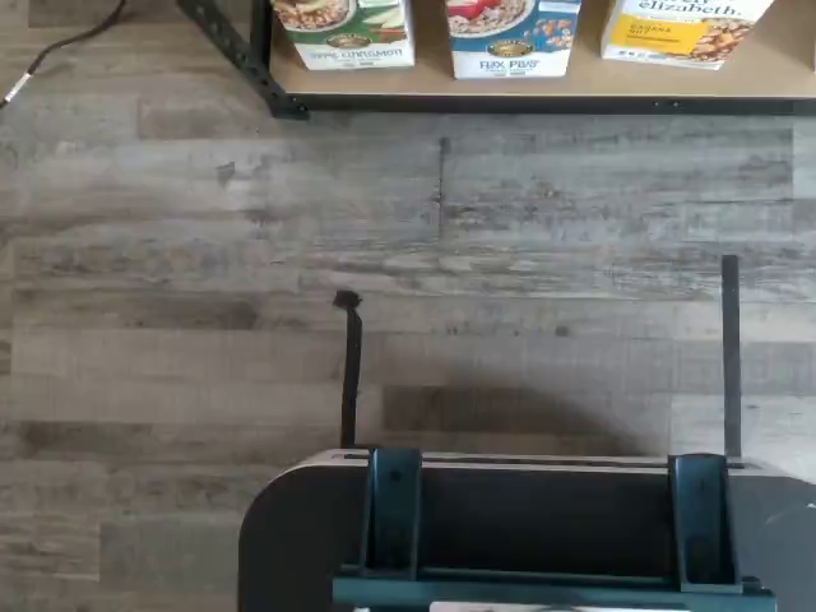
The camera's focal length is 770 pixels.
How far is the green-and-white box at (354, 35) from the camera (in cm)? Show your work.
True span ~ 13.2 cm
Opposite edges: (287, 35), (412, 35)
Span in the image = 412 - 287 = 125 px
Depth = focal length * true span / span in the image = 770 * 13.2 / 125 = 81.3 cm
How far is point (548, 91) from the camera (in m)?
0.89
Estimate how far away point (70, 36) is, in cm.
104.6
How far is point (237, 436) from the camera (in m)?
0.99
